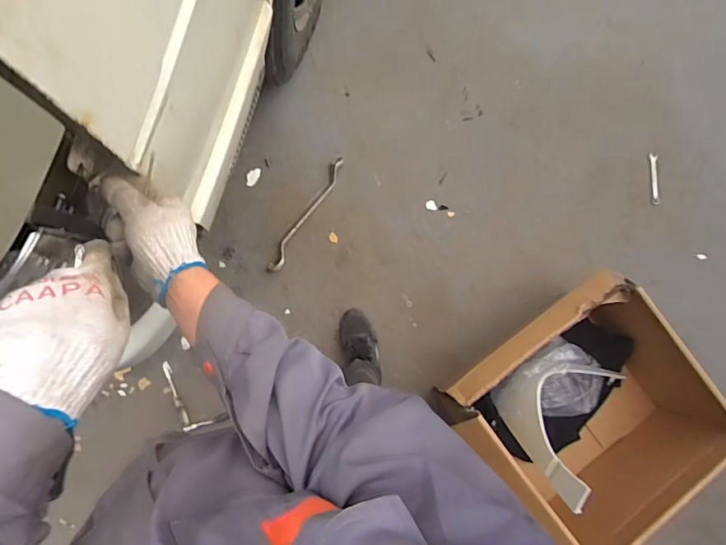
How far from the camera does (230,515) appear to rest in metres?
0.31

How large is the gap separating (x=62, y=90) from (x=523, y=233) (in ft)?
4.58

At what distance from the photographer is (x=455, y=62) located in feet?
4.89

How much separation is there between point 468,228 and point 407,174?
259mm

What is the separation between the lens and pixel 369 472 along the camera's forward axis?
0.33 metres

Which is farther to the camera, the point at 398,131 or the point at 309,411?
the point at 398,131

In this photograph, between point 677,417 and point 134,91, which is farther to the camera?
point 677,417

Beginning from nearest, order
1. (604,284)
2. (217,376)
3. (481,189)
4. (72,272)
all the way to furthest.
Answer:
1. (72,272)
2. (217,376)
3. (604,284)
4. (481,189)

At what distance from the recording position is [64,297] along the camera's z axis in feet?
1.11

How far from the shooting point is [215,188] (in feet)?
2.55

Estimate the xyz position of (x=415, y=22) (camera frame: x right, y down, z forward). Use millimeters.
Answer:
(163, -780, 1455)

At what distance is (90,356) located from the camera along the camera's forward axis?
0.34m

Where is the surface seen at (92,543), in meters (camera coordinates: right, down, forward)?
(-0.198, 0.199, 0.342)

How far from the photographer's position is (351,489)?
0.33 metres

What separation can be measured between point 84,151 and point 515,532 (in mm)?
471

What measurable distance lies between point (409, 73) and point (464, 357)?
910 millimetres

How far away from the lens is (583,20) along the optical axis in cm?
150.0

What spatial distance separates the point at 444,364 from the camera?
1431 mm

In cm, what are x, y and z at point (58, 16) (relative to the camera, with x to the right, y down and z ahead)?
(-19.8, -16.6, 30.3)

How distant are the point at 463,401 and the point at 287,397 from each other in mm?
818

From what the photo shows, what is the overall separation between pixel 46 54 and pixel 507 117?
1480mm

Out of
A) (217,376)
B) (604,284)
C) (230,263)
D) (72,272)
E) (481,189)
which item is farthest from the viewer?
(481,189)

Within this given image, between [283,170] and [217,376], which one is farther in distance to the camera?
[283,170]
